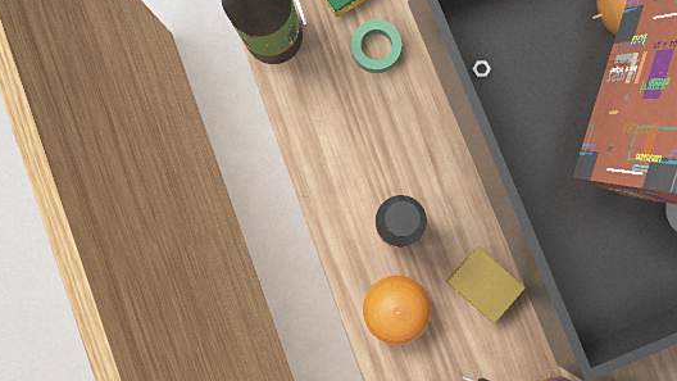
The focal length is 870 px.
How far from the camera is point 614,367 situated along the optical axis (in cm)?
74.8

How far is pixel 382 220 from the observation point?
767 millimetres

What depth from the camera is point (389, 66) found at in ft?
2.883

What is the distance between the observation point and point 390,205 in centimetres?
76.4

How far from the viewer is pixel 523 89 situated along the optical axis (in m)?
0.887

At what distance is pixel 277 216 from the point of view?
1755 millimetres

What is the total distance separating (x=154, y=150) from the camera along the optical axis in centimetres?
121.0

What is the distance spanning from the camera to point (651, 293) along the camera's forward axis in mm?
866

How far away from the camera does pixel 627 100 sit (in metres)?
0.753
